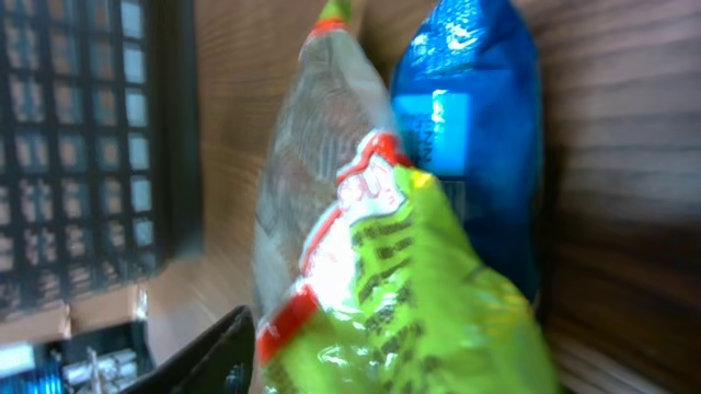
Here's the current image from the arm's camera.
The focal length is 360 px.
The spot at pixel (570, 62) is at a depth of 9 centimeters.
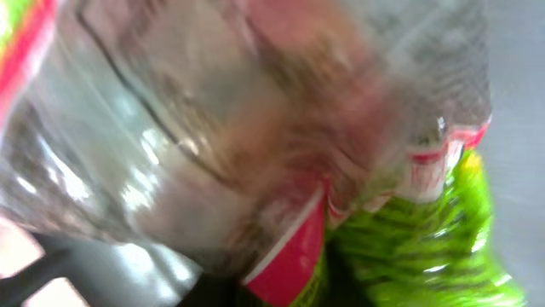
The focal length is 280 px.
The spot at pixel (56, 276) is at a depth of 10 centimeters.
